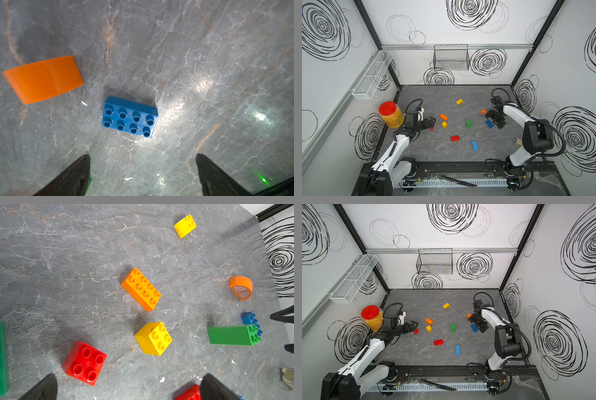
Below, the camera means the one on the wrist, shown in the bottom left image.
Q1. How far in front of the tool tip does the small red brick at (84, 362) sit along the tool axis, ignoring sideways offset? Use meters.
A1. About 0.044 m, forward only.

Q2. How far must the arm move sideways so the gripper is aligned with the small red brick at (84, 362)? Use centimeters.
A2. Best guess: 4.6 cm left.

